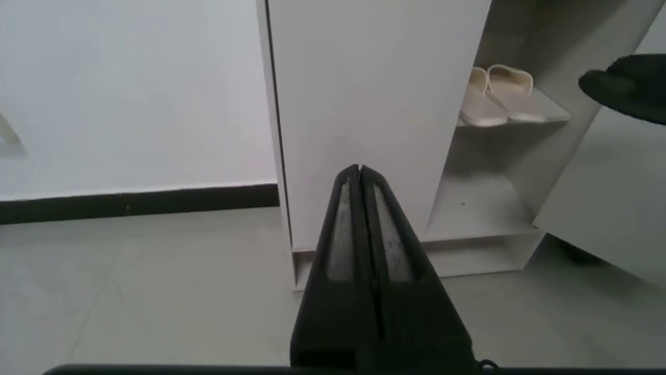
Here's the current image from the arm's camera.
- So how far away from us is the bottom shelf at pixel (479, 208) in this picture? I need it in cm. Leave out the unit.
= 60.3
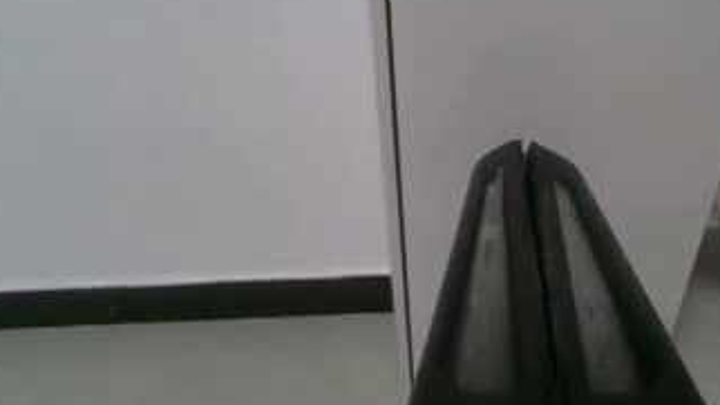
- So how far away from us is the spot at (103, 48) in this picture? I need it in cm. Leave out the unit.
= 68.0
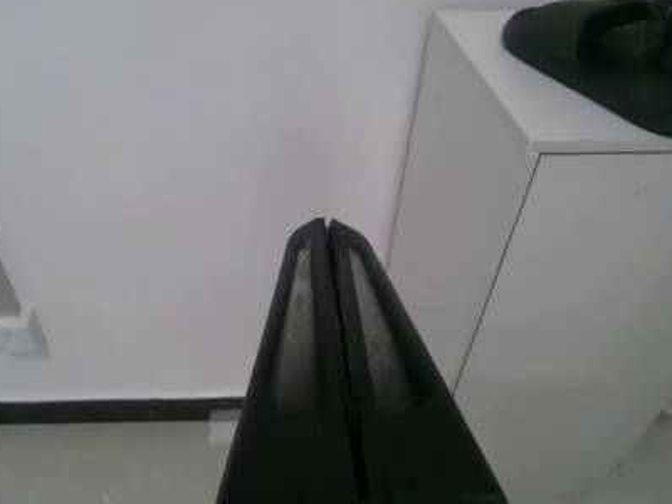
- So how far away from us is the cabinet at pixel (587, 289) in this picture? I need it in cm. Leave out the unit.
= 40.4
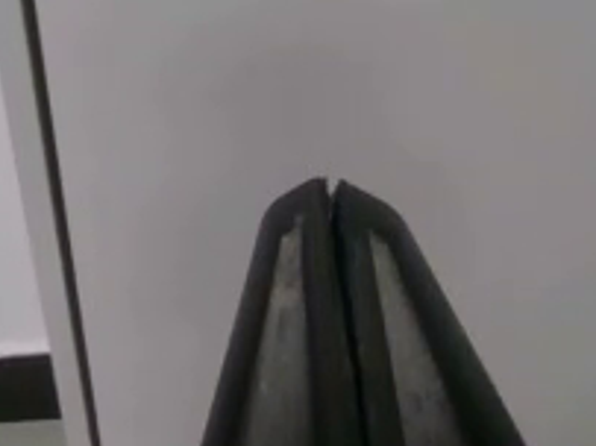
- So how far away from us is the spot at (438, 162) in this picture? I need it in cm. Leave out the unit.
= 24.5
